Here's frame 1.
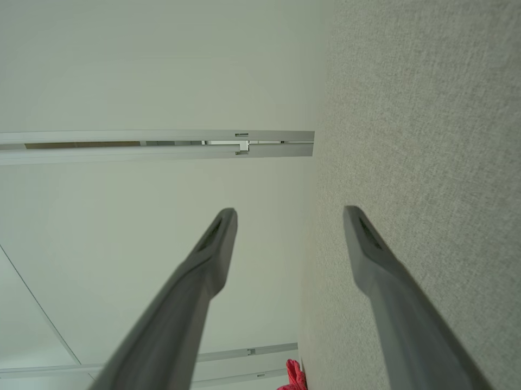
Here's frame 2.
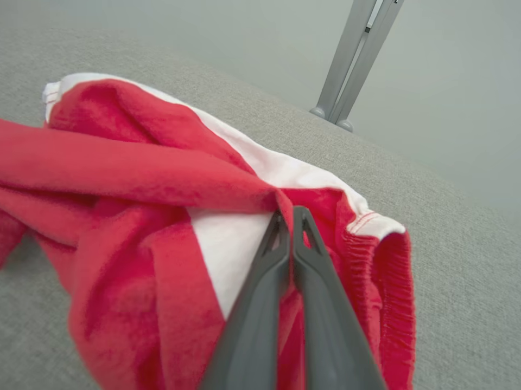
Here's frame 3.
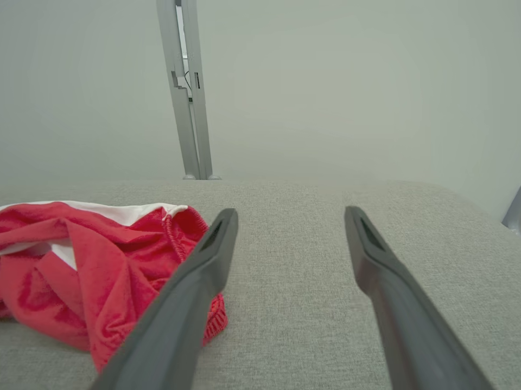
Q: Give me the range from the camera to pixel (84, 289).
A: About 0.183 metres
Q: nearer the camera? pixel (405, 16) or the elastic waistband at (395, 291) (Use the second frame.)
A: The elastic waistband at (395, 291)
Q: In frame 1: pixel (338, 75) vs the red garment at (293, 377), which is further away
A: The red garment at (293, 377)
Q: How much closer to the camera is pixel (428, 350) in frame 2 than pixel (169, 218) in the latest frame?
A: 0.108 metres
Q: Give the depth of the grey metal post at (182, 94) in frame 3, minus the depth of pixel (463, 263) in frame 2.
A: 0.466 metres
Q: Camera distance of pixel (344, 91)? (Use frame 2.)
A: About 0.542 metres
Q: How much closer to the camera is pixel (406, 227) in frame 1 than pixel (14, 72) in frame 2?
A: 0.054 metres
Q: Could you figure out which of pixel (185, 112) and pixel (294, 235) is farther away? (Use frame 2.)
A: Pixel (185, 112)
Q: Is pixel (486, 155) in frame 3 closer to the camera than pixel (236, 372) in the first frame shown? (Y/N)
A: Y
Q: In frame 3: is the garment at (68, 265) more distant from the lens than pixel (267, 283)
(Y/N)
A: N
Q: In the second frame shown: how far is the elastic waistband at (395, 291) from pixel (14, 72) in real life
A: About 0.329 metres
